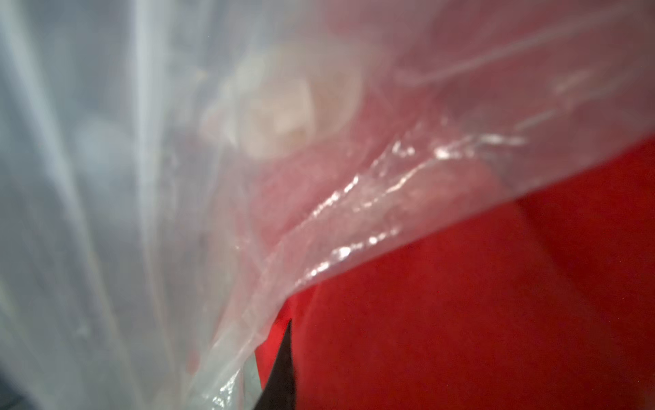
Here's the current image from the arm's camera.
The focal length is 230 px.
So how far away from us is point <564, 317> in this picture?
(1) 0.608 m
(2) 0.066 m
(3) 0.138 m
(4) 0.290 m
(2)
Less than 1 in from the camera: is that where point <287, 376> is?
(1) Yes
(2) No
(2)
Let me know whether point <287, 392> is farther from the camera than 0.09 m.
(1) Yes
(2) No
(2)
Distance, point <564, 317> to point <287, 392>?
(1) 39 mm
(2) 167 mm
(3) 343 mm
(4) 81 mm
(4)
